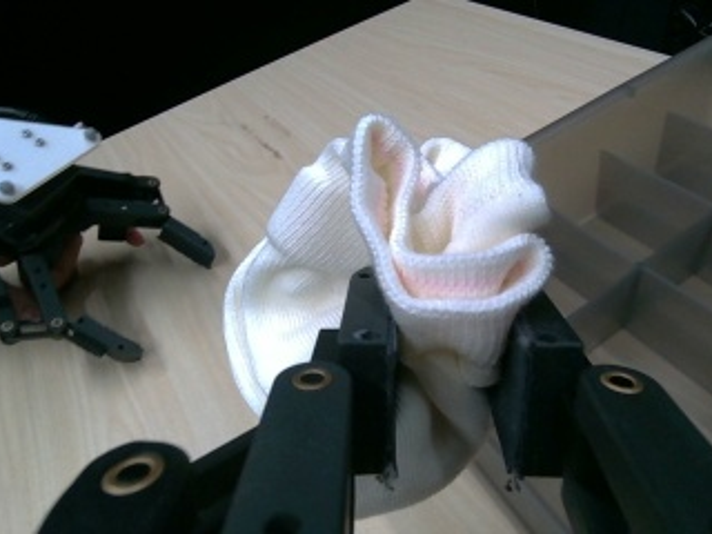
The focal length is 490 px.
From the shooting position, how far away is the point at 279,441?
5.7 cm

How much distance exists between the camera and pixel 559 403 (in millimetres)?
71

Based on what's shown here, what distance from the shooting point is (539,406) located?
0.235ft

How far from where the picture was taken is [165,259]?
0.380 meters

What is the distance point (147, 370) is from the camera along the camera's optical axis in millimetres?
309

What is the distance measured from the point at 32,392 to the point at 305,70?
1.371ft

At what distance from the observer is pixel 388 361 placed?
73 millimetres

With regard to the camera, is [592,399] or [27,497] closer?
[592,399]

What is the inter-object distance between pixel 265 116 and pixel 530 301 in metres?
0.466

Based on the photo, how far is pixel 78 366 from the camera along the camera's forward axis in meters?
0.323

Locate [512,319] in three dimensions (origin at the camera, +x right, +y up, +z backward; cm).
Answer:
(2.5, -0.8, -7.6)

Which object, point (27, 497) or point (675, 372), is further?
point (27, 497)

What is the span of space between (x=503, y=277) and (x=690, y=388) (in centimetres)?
20.7

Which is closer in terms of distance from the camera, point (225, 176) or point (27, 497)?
point (27, 497)

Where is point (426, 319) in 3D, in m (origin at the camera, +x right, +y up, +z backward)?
(0.011, -0.008, -0.075)

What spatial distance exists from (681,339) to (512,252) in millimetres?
196

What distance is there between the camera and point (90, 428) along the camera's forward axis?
0.946 ft

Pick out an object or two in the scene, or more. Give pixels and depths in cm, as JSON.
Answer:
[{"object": "bunched white sock", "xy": [410, 256], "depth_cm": 7.7}]
